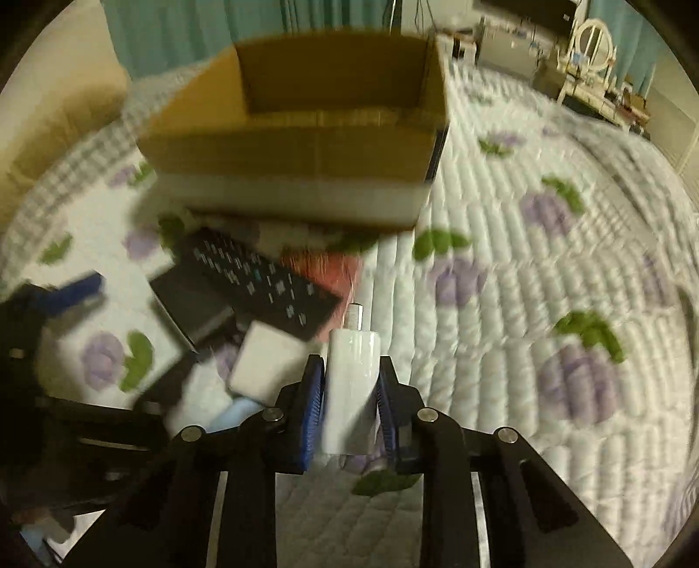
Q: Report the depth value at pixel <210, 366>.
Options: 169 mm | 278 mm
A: 169 mm
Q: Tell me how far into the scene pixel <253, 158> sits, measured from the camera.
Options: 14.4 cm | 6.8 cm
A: 14.4 cm
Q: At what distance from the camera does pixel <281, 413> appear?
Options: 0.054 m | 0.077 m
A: 0.077 m
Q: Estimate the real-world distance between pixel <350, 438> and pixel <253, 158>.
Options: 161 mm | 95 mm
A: 161 mm
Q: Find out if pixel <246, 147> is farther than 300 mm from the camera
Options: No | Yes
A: No
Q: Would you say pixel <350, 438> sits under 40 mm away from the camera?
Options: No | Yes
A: No
